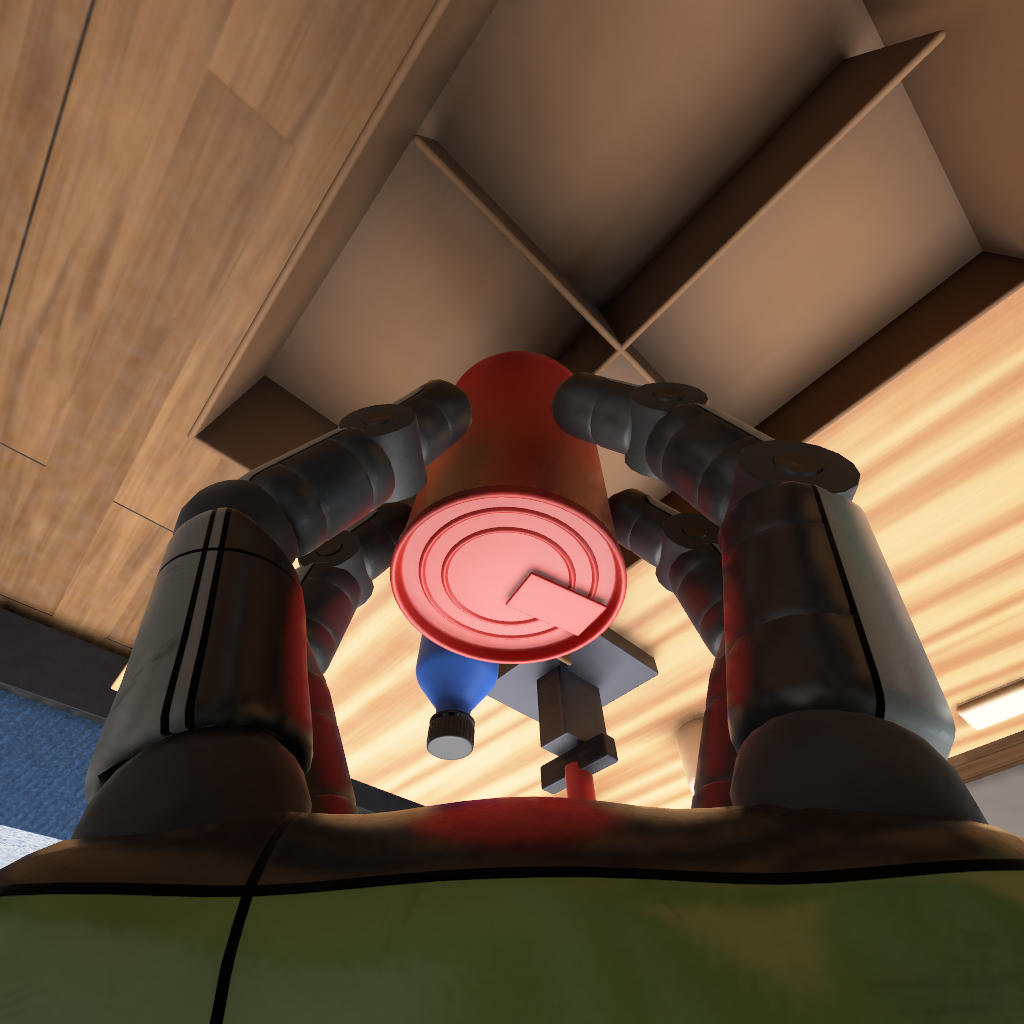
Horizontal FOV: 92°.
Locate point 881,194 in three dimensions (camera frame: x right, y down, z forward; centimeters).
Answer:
(17.2, -14.7, 22.7)

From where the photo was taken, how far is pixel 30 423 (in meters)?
1.092

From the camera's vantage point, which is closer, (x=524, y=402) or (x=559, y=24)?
(x=524, y=402)

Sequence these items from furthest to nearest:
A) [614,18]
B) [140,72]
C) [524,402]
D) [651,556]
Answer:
[140,72]
[614,18]
[524,402]
[651,556]

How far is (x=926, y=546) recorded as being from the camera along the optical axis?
35.7 cm

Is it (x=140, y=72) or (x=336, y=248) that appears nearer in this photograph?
(x=336, y=248)

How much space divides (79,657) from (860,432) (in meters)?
1.892

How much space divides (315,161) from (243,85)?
132 millimetres

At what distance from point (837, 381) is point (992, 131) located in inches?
4.29

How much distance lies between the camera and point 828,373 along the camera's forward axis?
10.80 inches

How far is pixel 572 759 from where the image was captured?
360 mm

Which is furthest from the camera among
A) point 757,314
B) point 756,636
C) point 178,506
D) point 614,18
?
point 178,506

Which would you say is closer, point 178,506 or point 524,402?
point 524,402

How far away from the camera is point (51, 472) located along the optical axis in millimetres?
1166

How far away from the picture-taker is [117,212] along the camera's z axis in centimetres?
86.1

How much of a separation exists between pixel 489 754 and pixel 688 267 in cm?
48.9

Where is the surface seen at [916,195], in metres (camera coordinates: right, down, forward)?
(0.188, -0.147, 0.228)

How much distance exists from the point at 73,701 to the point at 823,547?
1.853m

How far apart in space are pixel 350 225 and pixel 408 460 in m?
0.169

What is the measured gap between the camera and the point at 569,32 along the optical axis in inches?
7.66

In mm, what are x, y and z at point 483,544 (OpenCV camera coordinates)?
(-7, 8, 124)

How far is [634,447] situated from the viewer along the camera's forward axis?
0.108 metres

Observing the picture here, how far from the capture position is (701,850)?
33mm
